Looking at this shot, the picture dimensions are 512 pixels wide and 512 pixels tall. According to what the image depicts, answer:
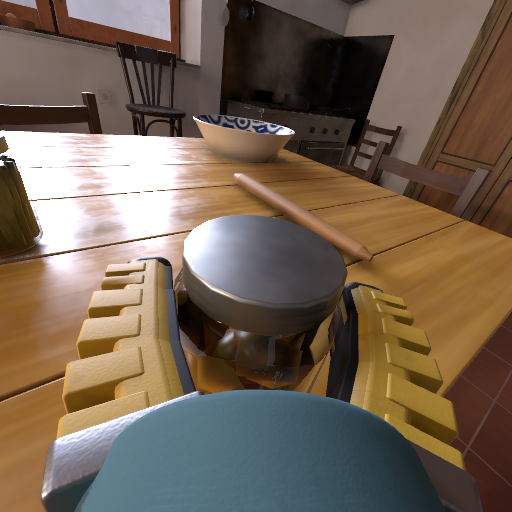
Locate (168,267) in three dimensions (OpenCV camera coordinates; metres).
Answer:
(-0.037, 0.005, 0.109)

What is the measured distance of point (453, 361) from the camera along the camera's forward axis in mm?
246

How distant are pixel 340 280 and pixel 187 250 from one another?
5.7cm

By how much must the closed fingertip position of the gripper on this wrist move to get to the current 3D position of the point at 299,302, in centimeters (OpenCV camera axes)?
(1.3, -0.9, -3.5)

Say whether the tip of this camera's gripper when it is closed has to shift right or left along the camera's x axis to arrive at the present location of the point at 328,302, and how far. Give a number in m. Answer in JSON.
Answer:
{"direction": "right", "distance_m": 0.024}

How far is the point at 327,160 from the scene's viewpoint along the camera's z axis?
2.703m

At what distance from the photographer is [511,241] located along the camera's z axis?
538mm

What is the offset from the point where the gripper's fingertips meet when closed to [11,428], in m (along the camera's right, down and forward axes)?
(-0.145, 0.079, 0.037)

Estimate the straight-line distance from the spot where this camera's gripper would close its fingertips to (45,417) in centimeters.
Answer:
15.8

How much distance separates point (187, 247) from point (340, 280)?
0.058 metres

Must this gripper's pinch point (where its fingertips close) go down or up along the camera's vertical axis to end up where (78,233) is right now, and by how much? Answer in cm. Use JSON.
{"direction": "up", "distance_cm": 5.3}

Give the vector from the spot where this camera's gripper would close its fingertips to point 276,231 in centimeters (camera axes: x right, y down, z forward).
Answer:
(0.9, -3.5, 0.4)

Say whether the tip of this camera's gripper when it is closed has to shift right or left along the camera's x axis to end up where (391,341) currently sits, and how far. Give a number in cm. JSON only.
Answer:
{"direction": "right", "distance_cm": 4.4}

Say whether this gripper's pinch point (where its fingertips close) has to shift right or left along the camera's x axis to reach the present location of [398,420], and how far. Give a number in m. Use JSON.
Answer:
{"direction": "right", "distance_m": 0.032}

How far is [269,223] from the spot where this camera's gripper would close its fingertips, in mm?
41

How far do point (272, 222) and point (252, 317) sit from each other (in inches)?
2.34

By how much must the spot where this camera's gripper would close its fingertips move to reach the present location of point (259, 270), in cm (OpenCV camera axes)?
(0.1, -1.8, -2.4)

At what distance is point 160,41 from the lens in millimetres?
2144

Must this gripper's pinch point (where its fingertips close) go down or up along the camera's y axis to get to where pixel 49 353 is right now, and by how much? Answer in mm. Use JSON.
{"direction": "down", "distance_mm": 50}

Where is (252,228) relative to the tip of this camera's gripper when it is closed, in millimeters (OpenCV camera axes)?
(-2, -36, 3)
